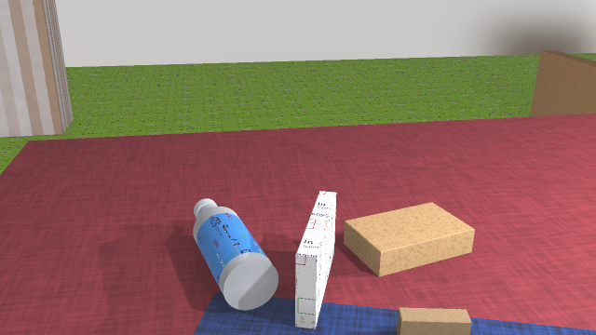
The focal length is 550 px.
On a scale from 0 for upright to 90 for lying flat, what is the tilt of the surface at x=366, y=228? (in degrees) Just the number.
90
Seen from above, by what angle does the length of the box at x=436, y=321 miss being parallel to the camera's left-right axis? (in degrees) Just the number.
2
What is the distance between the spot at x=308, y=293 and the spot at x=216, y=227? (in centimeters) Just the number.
14.1
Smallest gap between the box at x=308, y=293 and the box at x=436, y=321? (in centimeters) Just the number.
7.6
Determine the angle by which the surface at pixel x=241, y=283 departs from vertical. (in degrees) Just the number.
0
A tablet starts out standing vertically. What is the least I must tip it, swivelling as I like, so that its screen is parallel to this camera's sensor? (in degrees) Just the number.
22
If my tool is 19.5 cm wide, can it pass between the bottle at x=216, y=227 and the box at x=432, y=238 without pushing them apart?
no
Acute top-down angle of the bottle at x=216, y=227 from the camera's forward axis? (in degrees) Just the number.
23
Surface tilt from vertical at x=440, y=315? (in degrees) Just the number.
89
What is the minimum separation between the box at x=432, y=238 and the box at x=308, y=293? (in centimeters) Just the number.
2.3
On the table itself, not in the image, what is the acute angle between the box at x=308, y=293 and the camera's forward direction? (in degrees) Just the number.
11
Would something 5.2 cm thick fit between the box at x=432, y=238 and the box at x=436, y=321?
yes
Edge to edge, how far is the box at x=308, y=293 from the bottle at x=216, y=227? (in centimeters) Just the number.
2.4
